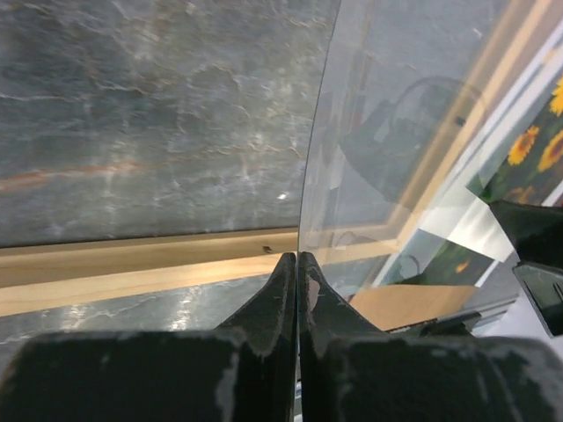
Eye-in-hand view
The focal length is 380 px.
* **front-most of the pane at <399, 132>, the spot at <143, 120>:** The spot at <143, 120>.
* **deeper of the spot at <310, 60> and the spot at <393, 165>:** The spot at <393, 165>.
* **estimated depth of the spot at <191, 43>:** 14 cm.
